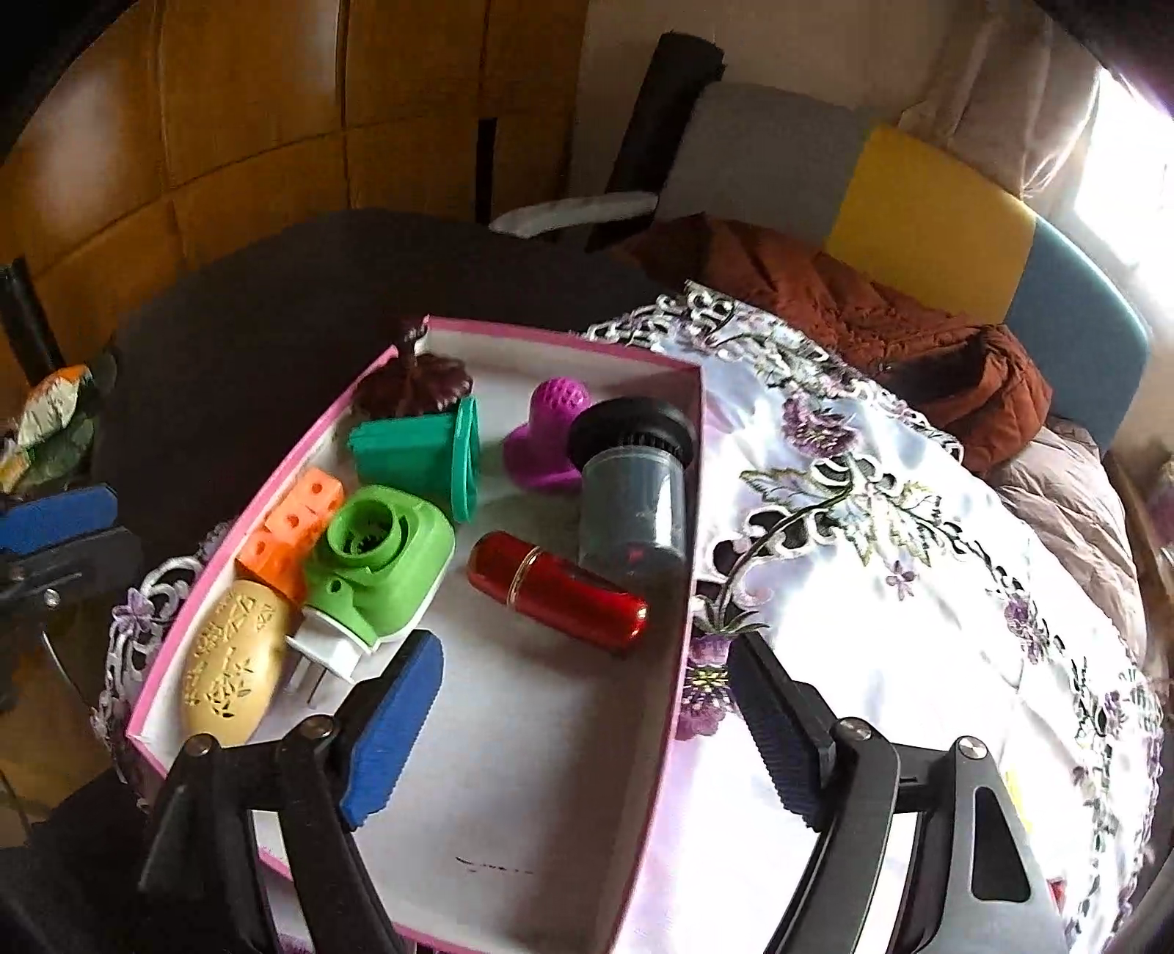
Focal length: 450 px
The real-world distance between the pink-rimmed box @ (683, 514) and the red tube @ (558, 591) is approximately 5.7 centimetres.
